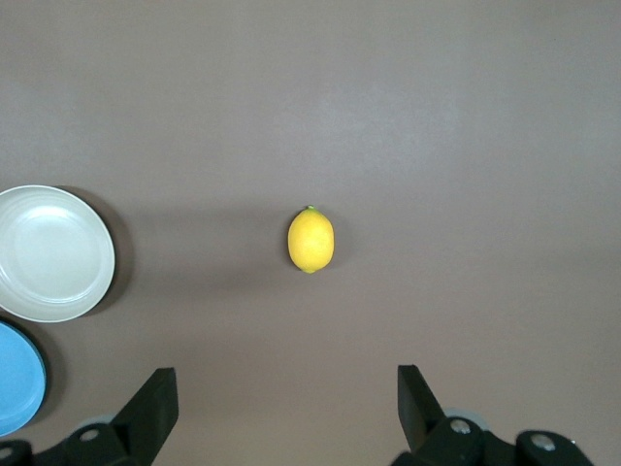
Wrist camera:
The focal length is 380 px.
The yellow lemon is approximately 2.9 inches in width.
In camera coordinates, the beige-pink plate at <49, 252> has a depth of 21.1 inches.
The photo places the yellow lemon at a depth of 19.5 inches.
